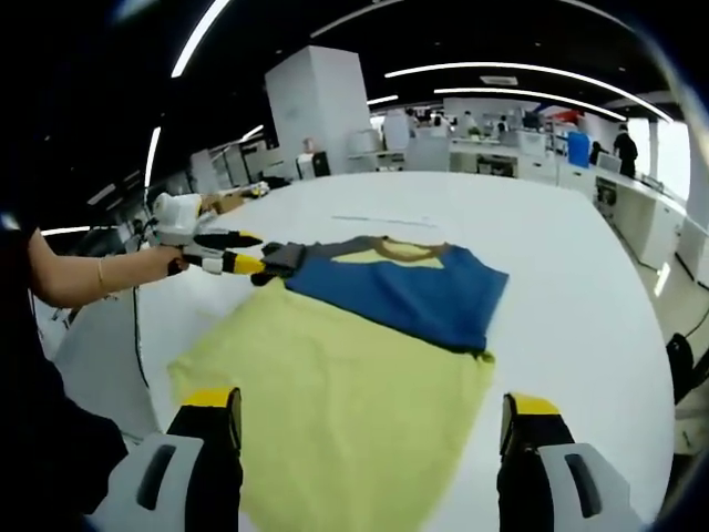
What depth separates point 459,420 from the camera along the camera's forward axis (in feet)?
0.514

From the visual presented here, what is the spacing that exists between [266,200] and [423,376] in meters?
1.230

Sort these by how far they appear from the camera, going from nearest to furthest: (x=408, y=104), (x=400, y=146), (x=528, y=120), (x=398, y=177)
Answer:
(x=398, y=177) → (x=400, y=146) → (x=528, y=120) → (x=408, y=104)

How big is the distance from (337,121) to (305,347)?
10.078 ft

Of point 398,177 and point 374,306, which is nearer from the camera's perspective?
point 374,306

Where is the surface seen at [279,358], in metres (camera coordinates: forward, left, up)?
(0.244, 0.098, -0.082)

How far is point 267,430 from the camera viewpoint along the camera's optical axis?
17.2cm

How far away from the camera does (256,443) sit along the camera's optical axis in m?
0.160

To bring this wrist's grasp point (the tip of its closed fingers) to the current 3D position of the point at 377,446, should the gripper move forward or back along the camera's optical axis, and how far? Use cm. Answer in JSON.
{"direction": "forward", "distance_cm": 2.5}

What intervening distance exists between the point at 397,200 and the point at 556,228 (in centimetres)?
43.9

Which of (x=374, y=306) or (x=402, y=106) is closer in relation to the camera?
(x=374, y=306)

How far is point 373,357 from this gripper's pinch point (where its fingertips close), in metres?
0.101

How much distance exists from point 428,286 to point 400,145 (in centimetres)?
239.4

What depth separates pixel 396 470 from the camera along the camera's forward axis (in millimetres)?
134

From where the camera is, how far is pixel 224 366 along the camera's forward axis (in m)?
0.242

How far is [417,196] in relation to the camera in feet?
2.124

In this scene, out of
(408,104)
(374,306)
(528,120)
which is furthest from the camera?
(408,104)

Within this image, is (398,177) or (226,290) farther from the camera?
(398,177)

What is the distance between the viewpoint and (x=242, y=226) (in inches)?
30.62

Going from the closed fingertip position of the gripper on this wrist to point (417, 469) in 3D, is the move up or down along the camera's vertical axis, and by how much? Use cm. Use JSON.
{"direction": "down", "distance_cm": 7.9}

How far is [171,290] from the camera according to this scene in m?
0.461

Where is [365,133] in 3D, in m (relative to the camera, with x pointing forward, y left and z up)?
(2.283, 0.021, 1.736)

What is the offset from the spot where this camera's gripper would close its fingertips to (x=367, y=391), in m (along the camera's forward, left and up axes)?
(0.069, 0.011, -0.040)

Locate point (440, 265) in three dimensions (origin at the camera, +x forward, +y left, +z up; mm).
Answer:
(331, -107, 29)

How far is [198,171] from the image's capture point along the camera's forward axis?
4.004 meters

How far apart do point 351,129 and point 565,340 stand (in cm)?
330.2

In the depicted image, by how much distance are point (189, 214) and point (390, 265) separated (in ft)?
1.023
